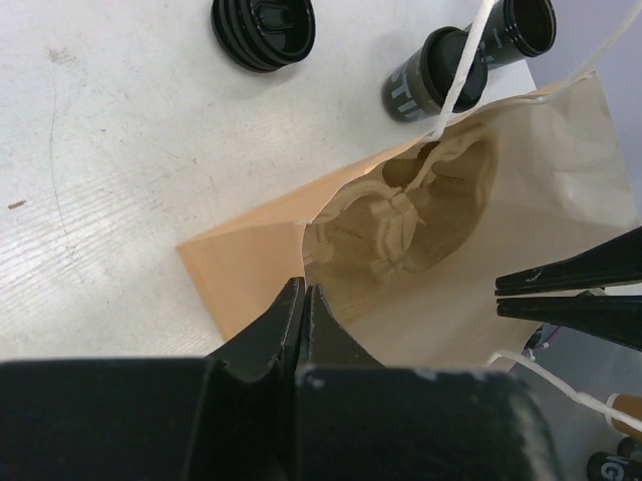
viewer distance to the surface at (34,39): 32 centimetres.
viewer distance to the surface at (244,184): 40 centimetres.
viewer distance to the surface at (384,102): 49 centimetres.
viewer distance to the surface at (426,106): 43 centimetres.
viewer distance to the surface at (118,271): 34 centimetres.
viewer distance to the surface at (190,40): 38 centimetres.
